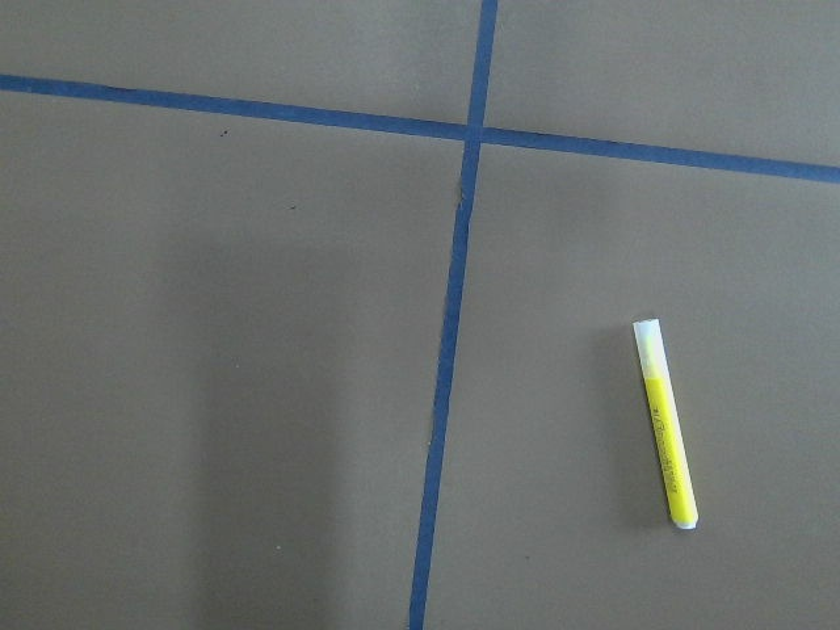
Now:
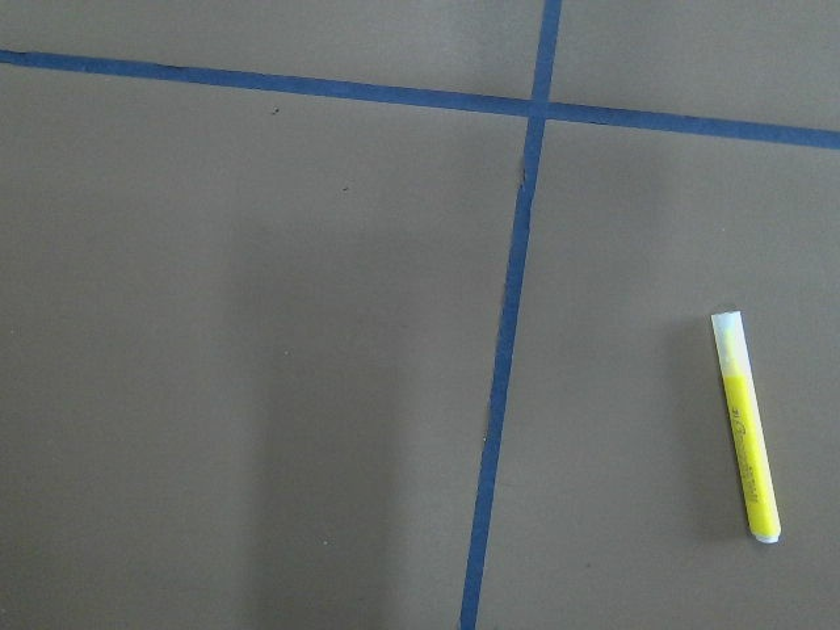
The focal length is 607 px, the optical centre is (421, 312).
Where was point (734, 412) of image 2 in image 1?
[654, 411]
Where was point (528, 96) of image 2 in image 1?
[464, 121]
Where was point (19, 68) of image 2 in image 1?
out of view
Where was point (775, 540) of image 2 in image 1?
[693, 526]
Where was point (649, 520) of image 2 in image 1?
[581, 513]
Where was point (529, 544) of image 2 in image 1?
[472, 539]
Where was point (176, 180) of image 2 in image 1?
[125, 199]
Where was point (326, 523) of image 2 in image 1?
[278, 528]
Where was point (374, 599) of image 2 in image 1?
[326, 599]
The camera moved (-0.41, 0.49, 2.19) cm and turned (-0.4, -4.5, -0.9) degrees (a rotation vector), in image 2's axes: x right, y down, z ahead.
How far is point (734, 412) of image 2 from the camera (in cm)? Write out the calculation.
Same point in image 1: (654, 411)
Lens distortion: small
Without the rotation = (654, 411) rotated by (0.4, 4.5, 0.9) degrees = (709, 414)
Shift in x = 709 - 734 = -25 px
Pixels from centre = 709 - 421 = 288 px
Depth = (focal length * move right - pixels from centre * move ahead) / shift = (607 * (-0.41) - 288 * 2.19) / (-25) = (-248.87 - 630.72) / (-25) = -879.59 / (-25) = 35.2 cm
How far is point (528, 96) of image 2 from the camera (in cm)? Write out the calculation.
Same point in image 1: (464, 121)
Lens distortion: small
Without the rotation = (464, 121) rotated by (0.4, 4.5, 0.9) degrees = (516, 116)
Shift in y = 116 - 96 = 20 px
Pixels from centre = 116 - 312 = -196 px
Depth = (focal length * move down - pixels from centre * move ahead) / shift = (607 * 0.49 - (-196) * 2.19) / 20 = (297.43 - (-429.24)) / 20 = 726.67 / 20 = 36.3 cm
